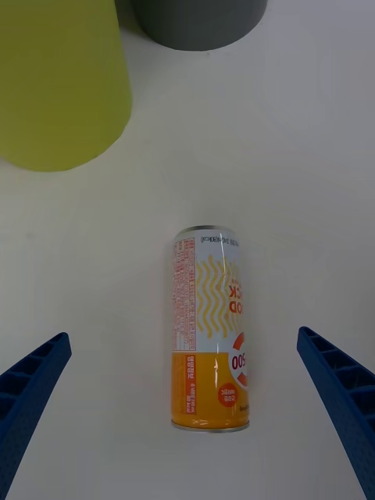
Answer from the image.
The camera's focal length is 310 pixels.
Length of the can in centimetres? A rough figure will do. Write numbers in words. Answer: thirteen centimetres
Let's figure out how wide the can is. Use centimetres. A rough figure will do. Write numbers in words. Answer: five centimetres
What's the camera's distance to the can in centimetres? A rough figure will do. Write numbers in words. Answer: twenty centimetres
